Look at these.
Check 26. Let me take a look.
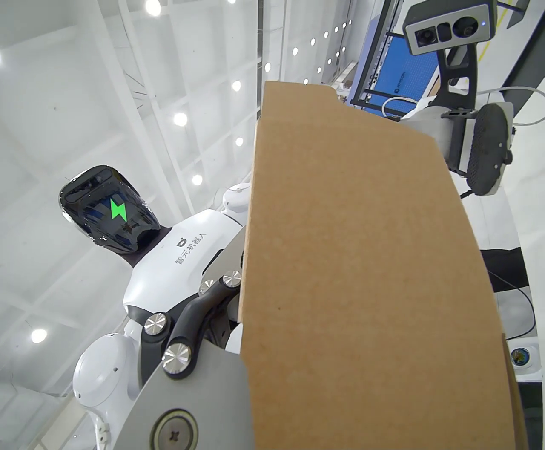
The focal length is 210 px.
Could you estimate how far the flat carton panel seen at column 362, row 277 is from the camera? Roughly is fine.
The flat carton panel seen at column 362, row 277 sits about 0.06 m away.
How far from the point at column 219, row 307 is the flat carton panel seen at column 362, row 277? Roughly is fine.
Around 0.05 m.
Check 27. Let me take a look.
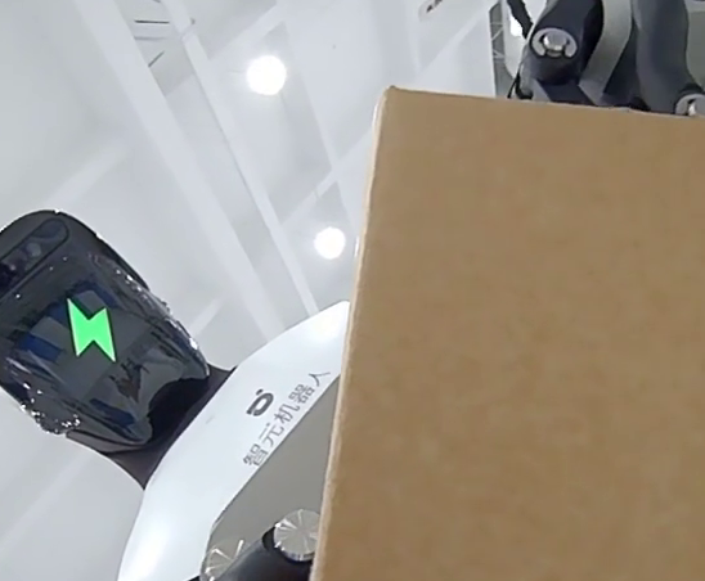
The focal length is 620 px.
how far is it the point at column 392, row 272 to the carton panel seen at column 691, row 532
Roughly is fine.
Somewhere around 0.04 m.
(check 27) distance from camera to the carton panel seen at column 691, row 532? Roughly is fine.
Maybe 0.05 m.
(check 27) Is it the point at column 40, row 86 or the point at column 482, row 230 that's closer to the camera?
I'd say the point at column 482, row 230.
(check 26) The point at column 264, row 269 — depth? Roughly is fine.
0.06 m.
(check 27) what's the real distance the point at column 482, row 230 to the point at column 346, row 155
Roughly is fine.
~4.95 m
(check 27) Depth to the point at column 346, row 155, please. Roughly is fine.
Maybe 4.92 m.
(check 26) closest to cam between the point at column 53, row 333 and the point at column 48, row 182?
The point at column 48, row 182.
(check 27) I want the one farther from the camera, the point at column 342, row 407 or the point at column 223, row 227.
The point at column 223, row 227 is further.
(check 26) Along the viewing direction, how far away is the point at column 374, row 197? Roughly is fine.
It's 0.07 m away.
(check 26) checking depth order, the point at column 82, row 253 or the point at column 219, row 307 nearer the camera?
Should be the point at column 219, row 307.
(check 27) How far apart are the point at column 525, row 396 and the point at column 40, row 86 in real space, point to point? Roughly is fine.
About 4.16 m.
